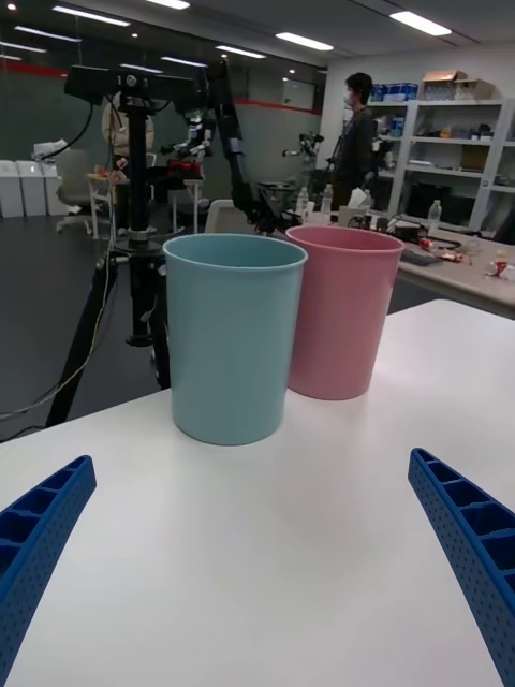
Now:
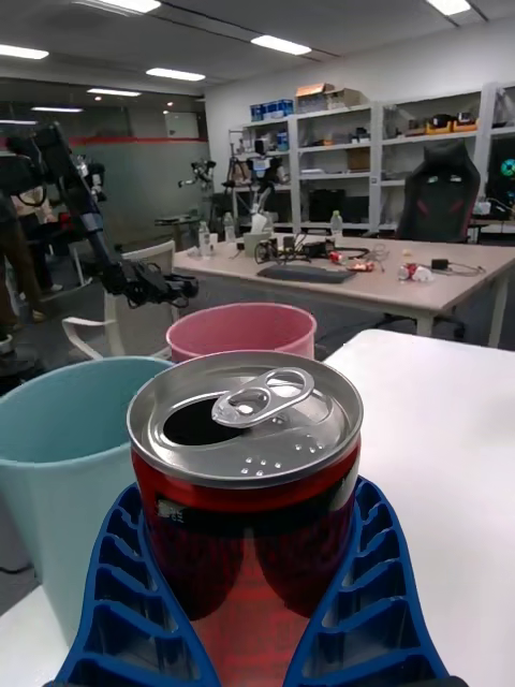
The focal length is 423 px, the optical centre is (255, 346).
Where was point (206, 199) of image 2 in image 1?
[306, 172]
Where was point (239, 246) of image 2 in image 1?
[333, 218]
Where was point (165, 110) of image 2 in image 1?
[286, 76]
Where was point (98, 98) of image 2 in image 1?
[224, 55]
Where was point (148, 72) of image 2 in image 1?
[278, 35]
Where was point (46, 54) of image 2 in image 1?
[187, 5]
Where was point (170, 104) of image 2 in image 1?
[291, 72]
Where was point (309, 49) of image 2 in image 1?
[449, 32]
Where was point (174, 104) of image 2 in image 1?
[296, 72]
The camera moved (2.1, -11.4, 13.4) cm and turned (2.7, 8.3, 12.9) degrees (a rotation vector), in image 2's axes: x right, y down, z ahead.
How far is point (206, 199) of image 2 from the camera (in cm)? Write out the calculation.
Same point in image 1: (306, 172)
Lens distortion: small
Corrected for the turn = (306, 172) rotated by (-2.7, -8.3, -12.9) degrees = (207, 195)
Parallax in y = 195 − 199 = -4 px, too small to triangulate
Estimated depth ≈ 795.2 cm
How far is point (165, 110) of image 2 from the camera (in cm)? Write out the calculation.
Same point in image 1: (286, 76)
Lens distortion: small
Corrected for the turn = (286, 76) rotated by (-2.7, -8.3, -12.9) degrees = (167, 107)
Parallax in y = 107 − 110 = -3 px, too small to triangulate
Estimated depth ≈ 732.4 cm
